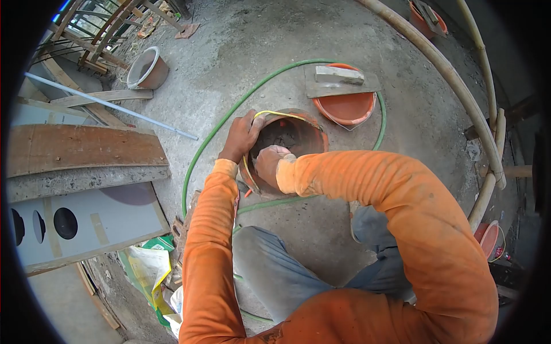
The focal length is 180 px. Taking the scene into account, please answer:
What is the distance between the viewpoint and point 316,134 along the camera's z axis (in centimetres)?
56.7

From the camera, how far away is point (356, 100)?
21.94 inches

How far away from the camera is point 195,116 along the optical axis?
803 mm

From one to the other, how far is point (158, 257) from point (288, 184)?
91.9 centimetres

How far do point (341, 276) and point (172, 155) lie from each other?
1.058m

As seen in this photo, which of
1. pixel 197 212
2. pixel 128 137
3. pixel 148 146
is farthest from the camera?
pixel 148 146

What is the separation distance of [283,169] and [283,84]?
1.869 feet

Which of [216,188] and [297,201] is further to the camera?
[297,201]

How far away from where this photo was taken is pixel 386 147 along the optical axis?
674 millimetres

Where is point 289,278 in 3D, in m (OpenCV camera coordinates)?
(0.033, 0.305, 0.445)

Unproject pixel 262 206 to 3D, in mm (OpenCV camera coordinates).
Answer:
(-66, 142, 744)

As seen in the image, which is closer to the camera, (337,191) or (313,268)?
(337,191)

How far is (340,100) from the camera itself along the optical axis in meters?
0.561

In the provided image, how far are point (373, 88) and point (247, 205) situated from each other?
0.696 meters

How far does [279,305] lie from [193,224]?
0.356 meters

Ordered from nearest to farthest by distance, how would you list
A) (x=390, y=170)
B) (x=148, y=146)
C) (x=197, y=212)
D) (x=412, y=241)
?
(x=412, y=241) → (x=390, y=170) → (x=197, y=212) → (x=148, y=146)

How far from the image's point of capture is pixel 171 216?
824mm

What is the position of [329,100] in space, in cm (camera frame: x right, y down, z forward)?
(18.2, -25.3, 56.6)

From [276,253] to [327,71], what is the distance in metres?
0.597

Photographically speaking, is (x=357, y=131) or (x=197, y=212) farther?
(x=357, y=131)

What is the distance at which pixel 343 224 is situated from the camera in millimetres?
701

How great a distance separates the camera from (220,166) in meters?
0.392

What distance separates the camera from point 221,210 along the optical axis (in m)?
0.350
